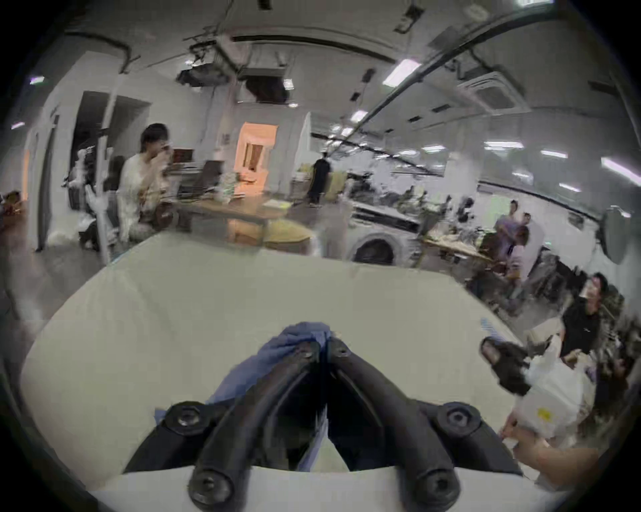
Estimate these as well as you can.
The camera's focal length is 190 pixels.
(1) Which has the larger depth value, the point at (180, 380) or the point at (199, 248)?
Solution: point at (199, 248)
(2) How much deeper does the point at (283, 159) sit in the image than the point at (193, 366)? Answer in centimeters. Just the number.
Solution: 503.6
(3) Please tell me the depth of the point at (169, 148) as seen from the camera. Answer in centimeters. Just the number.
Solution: 218.2
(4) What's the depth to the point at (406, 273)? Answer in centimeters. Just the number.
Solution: 108.8
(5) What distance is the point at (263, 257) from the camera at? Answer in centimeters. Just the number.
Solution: 88.0
